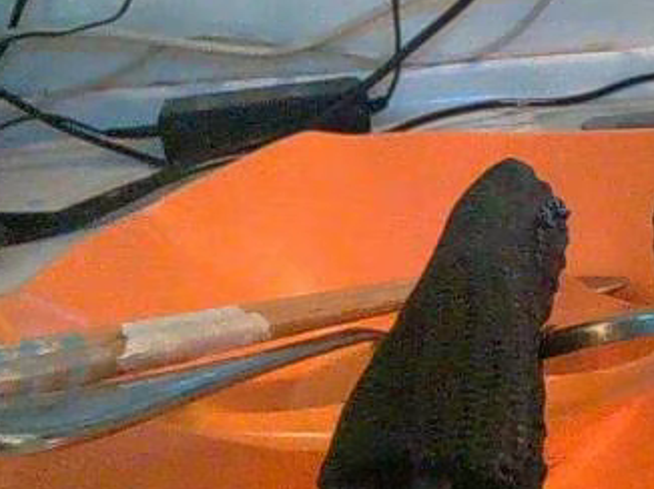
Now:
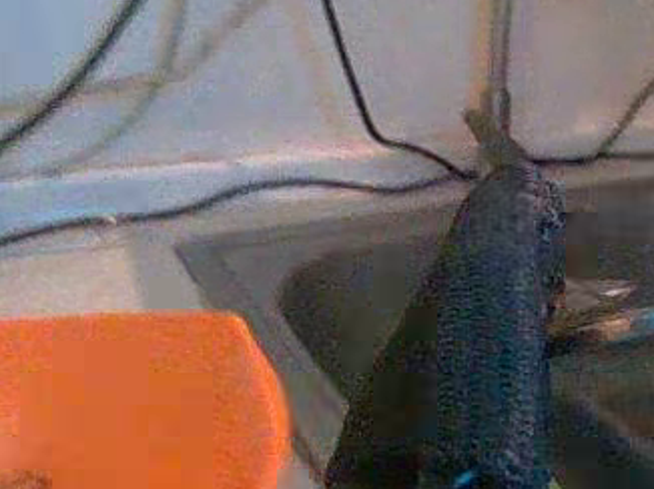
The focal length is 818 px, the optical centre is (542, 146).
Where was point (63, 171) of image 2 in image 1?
[484, 58]
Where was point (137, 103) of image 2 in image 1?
out of view
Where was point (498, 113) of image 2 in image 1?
out of view
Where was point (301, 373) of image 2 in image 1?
out of view
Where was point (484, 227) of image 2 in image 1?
on the gripper
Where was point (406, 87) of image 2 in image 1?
out of view
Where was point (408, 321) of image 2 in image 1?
on the gripper
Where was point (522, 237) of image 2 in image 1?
on the gripper
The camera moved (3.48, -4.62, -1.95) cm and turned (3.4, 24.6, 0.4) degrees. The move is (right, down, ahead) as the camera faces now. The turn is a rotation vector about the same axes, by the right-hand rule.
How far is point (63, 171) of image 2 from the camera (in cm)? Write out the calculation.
Match in image 1: (484, 58)
Lens distortion: small
Without the rotation = (484, 58) rotated by (-3.4, -24.6, -0.4) degrees = (96, 101)
Disparity in y = 101 - 171 = -70 px
Pixels from centre = 101 - 146 = -45 px
Depth = (focal length * move down - pixels from centre * move ahead) / disparity = (818 * (-4.62) - (-45) * (-1.95)) / (-70) = (-3779.16 - 87.75) / (-70) = -3866.91 / (-70) = 55.2 cm
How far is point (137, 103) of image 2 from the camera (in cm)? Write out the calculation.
Match in image 1: out of view, so can't triangulate
Depth by eye ≈ 55.5 cm
